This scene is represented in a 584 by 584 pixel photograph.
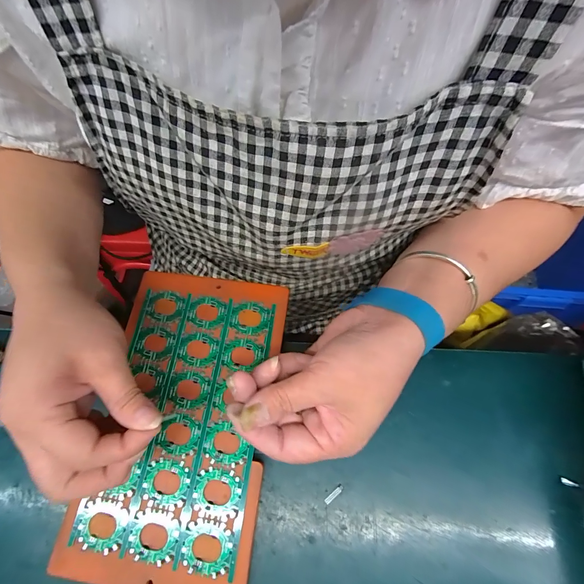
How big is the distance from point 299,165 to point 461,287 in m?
0.140

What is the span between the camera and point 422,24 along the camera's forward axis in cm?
14.7

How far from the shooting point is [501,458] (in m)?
0.241

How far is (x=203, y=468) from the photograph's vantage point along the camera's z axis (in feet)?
0.705

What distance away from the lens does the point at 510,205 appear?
10.02 inches

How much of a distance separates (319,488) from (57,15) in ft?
1.088

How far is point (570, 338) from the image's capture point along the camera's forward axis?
54.3cm

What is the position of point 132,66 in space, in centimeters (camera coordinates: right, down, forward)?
(-8.8, -12.2, 16.7)

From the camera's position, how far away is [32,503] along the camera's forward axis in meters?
0.214

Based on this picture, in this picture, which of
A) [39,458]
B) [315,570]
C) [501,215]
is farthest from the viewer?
[501,215]

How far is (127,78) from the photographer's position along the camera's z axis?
0.172 metres

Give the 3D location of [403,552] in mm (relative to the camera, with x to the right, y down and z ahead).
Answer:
(80, 191, 215)

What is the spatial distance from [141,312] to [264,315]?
4.39 inches

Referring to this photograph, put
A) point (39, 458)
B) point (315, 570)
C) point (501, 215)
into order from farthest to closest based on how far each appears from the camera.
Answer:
point (501, 215) → point (315, 570) → point (39, 458)

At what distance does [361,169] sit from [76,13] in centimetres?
16.4

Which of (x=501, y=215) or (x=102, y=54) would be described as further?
(x=501, y=215)

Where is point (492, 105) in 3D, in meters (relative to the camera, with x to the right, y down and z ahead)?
(0.096, -0.089, 0.162)

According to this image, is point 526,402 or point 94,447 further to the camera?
point 526,402

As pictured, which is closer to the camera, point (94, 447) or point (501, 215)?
point (94, 447)

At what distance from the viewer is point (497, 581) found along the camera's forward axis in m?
0.210

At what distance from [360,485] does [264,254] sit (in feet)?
0.633

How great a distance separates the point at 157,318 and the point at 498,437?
299 millimetres

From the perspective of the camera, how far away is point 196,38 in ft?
0.529
